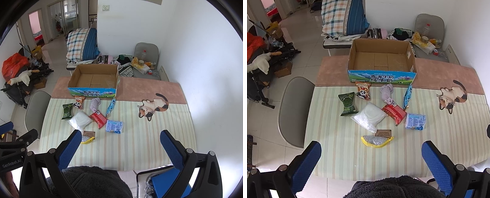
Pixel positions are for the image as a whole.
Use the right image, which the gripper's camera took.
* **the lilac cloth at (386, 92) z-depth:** 59.9 centimetres.
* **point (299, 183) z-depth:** 6.2 centimetres.
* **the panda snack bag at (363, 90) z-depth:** 60.7 centimetres.
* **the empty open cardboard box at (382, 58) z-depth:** 73.7 centimetres.
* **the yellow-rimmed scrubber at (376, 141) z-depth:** 50.3 centimetres.
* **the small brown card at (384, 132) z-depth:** 54.6 centimetres.
